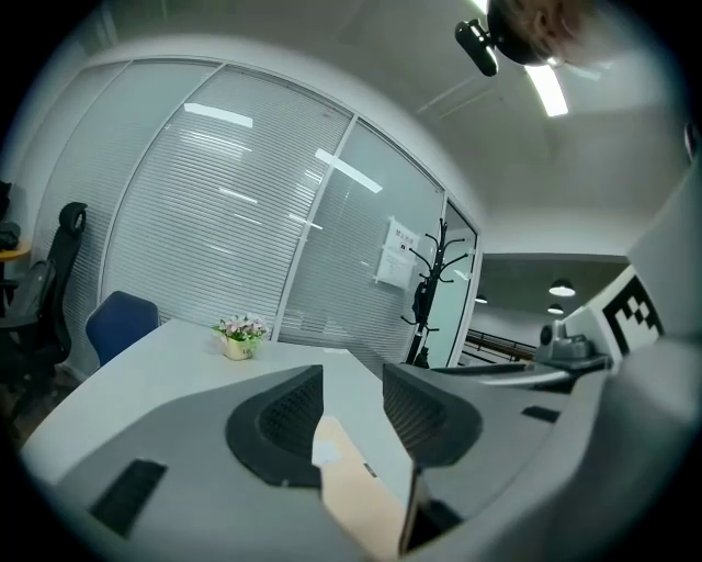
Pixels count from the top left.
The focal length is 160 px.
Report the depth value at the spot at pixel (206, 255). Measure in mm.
Around 623 mm
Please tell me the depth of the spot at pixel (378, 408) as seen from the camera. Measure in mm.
Around 474 mm
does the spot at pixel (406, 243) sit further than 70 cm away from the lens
Yep
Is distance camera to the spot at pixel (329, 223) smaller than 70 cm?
Nope
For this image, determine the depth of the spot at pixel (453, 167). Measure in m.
Around 1.471 m
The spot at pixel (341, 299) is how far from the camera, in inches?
Around 38.4 in
